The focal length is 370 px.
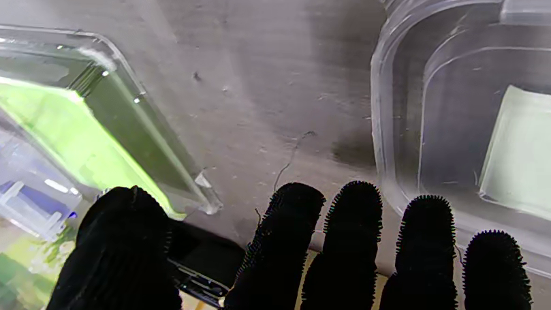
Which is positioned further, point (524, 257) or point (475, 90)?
point (524, 257)

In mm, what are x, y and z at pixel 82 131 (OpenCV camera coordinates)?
(-114, -14, 232)

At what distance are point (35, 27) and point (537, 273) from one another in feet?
0.95

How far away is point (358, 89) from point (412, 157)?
0.117ft

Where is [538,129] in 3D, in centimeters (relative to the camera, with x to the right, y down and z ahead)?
(7.7, -0.8, 10.3)

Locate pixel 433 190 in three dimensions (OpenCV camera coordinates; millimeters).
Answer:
(66, 15, 149)

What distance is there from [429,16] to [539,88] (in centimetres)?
3.6

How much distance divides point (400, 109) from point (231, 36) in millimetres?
69

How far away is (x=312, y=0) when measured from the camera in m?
0.11

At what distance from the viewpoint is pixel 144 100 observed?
0.703ft

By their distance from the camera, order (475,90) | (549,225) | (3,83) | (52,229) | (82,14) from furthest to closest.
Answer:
(52,229)
(3,83)
(82,14)
(549,225)
(475,90)

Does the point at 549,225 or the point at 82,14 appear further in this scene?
the point at 82,14

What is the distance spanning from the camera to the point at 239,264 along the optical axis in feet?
1.09

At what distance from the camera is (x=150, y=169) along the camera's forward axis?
9.63 inches

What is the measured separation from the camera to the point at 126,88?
207 mm

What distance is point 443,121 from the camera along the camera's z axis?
0.12m

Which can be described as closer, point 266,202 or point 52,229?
point 266,202

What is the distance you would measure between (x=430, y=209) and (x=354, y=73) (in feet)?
0.17

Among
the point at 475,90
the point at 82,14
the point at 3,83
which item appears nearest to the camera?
the point at 475,90

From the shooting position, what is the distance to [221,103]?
0.600 feet

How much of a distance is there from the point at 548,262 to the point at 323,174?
0.10 m

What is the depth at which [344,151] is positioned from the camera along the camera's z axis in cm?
16.2

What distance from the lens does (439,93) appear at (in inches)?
4.44
